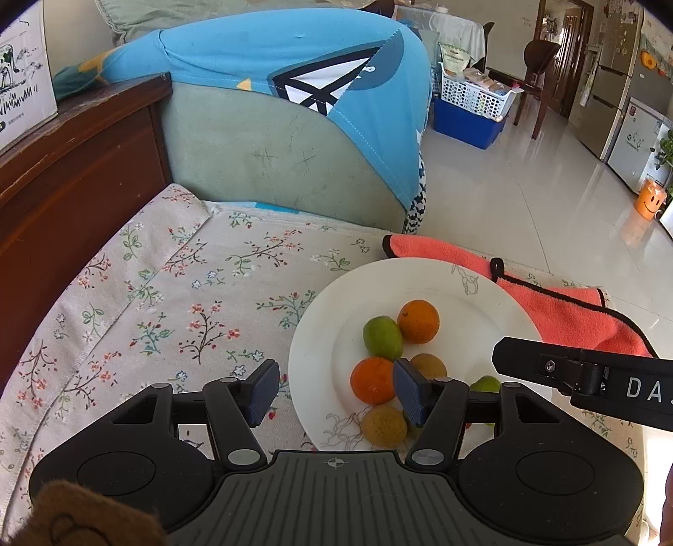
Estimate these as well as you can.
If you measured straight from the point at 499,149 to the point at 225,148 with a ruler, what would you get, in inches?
68.0
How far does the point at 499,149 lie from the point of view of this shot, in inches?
60.1
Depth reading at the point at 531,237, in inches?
37.6
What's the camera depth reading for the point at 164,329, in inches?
9.7
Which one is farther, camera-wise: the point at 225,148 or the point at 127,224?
point at 225,148
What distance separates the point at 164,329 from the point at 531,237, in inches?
44.1
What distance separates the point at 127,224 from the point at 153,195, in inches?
3.0
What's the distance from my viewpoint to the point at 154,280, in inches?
11.4
